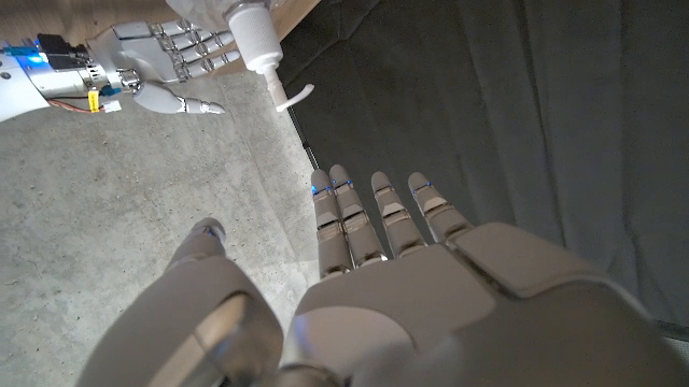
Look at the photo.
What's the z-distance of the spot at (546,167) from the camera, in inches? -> 20 in
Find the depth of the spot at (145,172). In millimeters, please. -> 822 mm
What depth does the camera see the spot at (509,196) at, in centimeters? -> 57 cm
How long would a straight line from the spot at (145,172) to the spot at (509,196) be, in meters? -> 1.10 m
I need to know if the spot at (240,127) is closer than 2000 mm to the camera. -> yes
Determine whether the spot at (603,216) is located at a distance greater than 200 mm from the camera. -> yes
